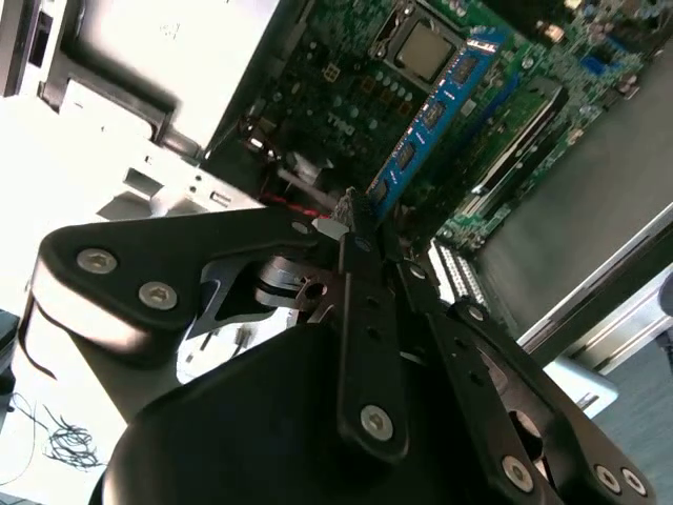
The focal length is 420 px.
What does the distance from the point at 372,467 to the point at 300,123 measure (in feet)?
1.089

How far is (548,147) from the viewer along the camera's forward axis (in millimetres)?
361

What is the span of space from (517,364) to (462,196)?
22.7 centimetres

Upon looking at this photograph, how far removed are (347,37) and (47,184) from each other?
12.61 inches

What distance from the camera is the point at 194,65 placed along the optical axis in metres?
0.206

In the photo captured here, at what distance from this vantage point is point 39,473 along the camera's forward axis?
1.797 m

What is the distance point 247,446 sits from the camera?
61 millimetres

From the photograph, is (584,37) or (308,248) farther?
(584,37)

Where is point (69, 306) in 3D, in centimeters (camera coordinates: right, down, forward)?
(-4.6, 1.0, 7.1)

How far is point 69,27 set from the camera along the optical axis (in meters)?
0.194

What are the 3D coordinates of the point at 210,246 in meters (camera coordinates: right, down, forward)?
(-0.028, -0.001, 0.094)

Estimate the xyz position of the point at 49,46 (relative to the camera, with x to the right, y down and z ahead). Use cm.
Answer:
(-13.5, -9.6, 19.5)

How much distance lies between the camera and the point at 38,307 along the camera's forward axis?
0.246 ft

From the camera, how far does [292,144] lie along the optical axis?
0.298m

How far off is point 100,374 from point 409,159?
121 mm

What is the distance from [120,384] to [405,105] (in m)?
0.323

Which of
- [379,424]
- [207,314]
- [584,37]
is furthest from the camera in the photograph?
[584,37]

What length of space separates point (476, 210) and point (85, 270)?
1.217ft

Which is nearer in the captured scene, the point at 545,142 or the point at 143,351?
the point at 143,351

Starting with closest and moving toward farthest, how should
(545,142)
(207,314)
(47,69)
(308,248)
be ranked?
(207,314) → (308,248) → (47,69) → (545,142)

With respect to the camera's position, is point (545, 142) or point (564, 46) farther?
point (545, 142)

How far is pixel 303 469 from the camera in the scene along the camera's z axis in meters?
0.061

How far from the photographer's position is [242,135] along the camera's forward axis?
311 mm
